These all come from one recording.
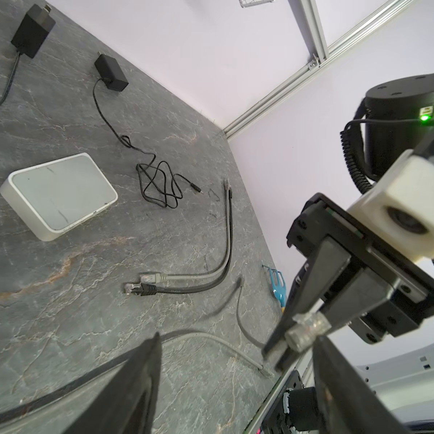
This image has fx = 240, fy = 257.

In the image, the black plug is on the left.
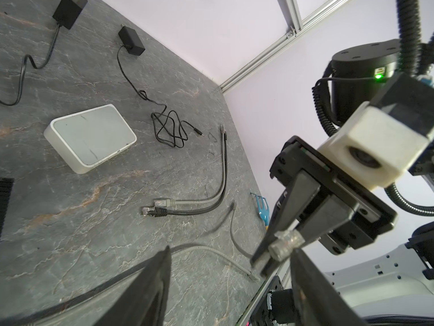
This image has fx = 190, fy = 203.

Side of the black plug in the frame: left.
